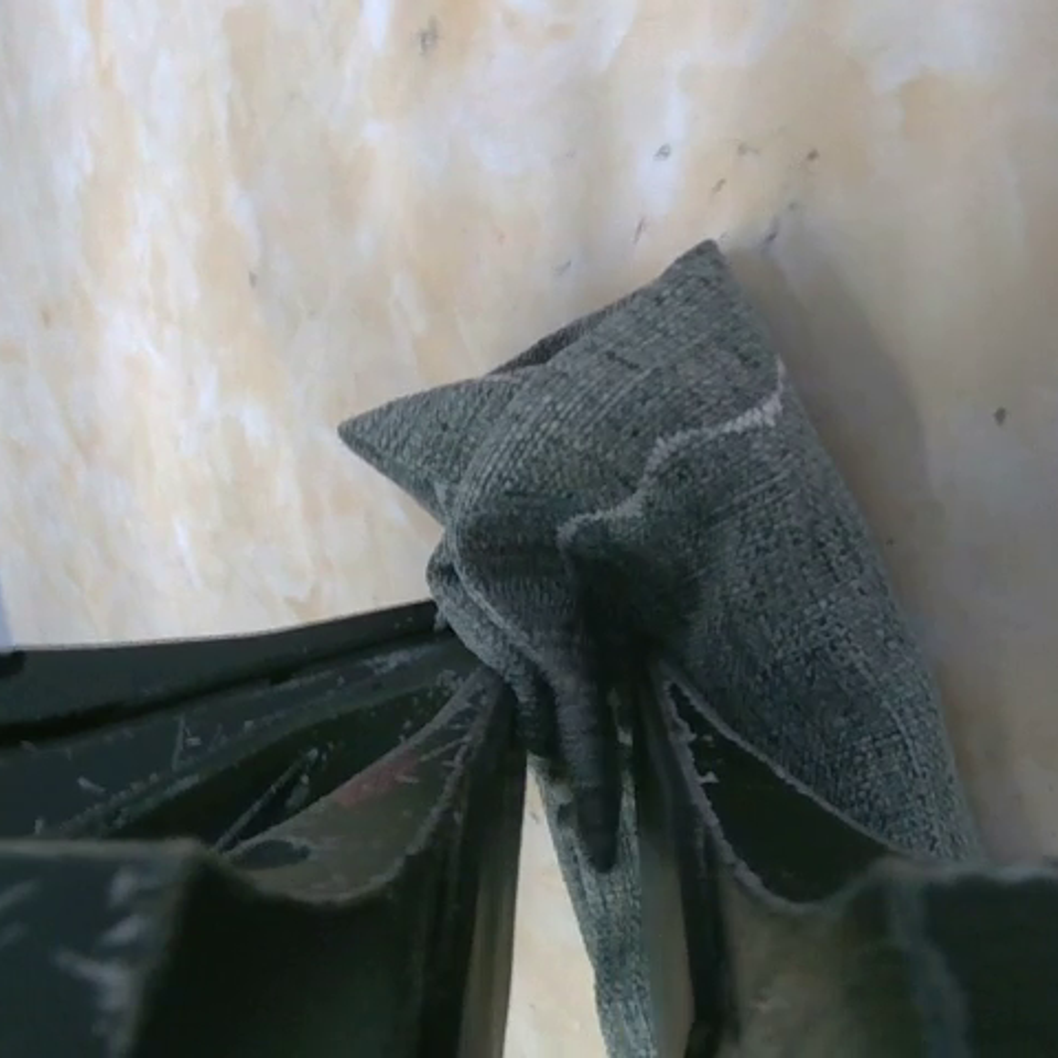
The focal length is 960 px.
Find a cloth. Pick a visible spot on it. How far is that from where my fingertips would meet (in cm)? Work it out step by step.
Where the fingertips would meet: at (581, 667), depth ≈ 14.9 cm
Cloth: at (616, 468), depth ≈ 12.4 cm
Ahead = object depth - fingertip depth = 12.4 - 14.9 = -2.5 cm
Right of the fingertips ≈ 0.5 cm
Down from the fingertips ≈ -2.9 cm
Distance = √(ahead² + right² + down²) = √((-2.5)² + 0.5² + (-2.9)²) = 3.9 cm
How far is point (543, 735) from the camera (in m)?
0.134
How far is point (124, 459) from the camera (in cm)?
37.2
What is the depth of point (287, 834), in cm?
7.8
